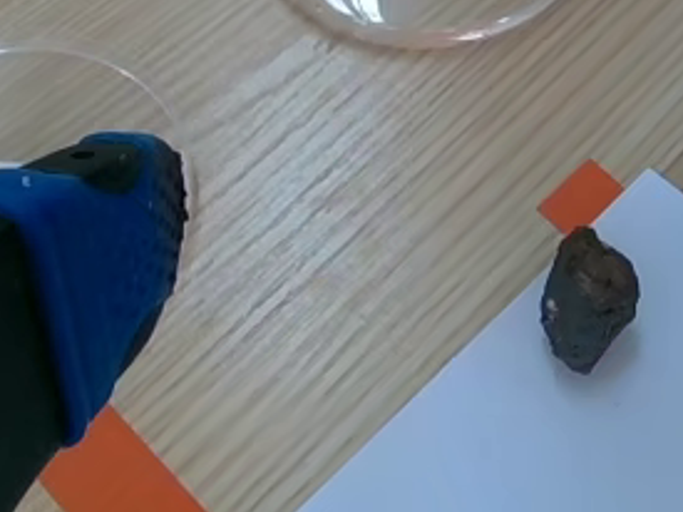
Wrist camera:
- what is distance of pixel [301, 212] to the camera
[A] 2.5 cm [B] 5.2 cm [C] 10.9 cm [D] 22.5 cm
- [D] 22.5 cm
- What's the z-distance of pixel [88, 162] from the camera?
[A] 6.9 cm [B] 15.8 cm [C] 4.6 cm [D] 10.4 cm
- [D] 10.4 cm
- If I'm looking through this camera, how far away is pixel [199, 214]?
[A] 48.7 cm [B] 22.7 cm
- [B] 22.7 cm
- Distance from camera to pixel [224, 108]: does it exceed 30 cm?
[A] No [B] Yes
- [A] No
- Please give distance of pixel [301, 212] from pixel [381, 324].
[A] 5.5 cm [B] 3.3 cm
- [B] 3.3 cm
- In this picture, how far from the camera is pixel [428, 510]?
[A] 42.8 cm [B] 206.6 cm [C] 19.5 cm [D] 94.0 cm
- [C] 19.5 cm
- How far away from the viewer does pixel [222, 386] sit?
[A] 29.6 cm [B] 21.0 cm
- [B] 21.0 cm
- How far is pixel [381, 324] from me, looking through this camera?
[A] 21.3 cm [B] 14.5 cm [C] 6.8 cm [D] 9.9 cm
- [A] 21.3 cm
